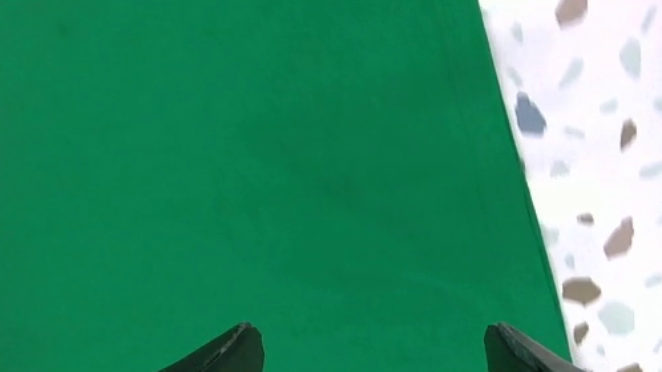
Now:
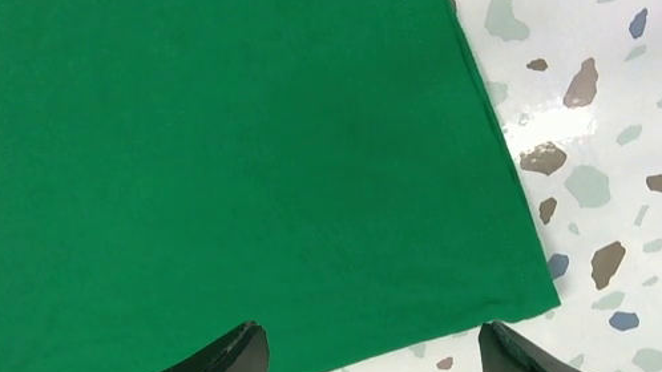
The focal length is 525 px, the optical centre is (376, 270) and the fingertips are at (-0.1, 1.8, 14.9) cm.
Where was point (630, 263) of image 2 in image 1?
out of view
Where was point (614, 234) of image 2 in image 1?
[635, 357]
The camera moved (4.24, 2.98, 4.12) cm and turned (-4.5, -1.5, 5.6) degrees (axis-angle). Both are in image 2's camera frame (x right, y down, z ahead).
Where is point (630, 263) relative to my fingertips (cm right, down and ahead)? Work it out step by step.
Match in image 1: out of view, so can't triangulate
Depth by eye: about 26.3 cm
Right of the camera: about 12.9 cm
Down from the camera: about -0.3 cm
From the fingertips = (right, down, depth) - fingertips = (12.9, -0.3, 26.3) - (-0.1, 1.8, 14.9) = (13.0, -2.1, 11.4) cm
Would closing now pinch that exact spot? no
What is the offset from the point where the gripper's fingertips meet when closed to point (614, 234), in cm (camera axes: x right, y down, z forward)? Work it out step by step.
Match in image 1: (635, 357)
Lens distortion: small
Without the rotation = (635, 357) rotated by (4.5, 1.5, -5.6) degrees = (655, 290)
Parallax in y = 290 - 234 = 56 px
Pixels from centre = 290 - 270 = 20 px
Depth = (focal length * move down - pixels from centre * move ahead) / parallax = (525 * 2.98 - 20 * 4.12) / 56 = (1564.5 - 82.4) / 56 = 1482.1 / 56 = 26.5 cm
Right of the camera = (x - centre x) * depth / focal length = (614 - 376) * 26.5 / 525 = 12.0 cm
Down from the camera = (y - centre y) * depth / focal length = (234 - 270) * 26.5 / 525 = -1.8 cm
From the fingertips = (right, down, depth) - fingertips = (12.0, -1.8, 26.5) - (-0.1, 1.8, 14.9) = (12.1, -3.6, 11.6) cm
Would closing now pinch that exact spot? no
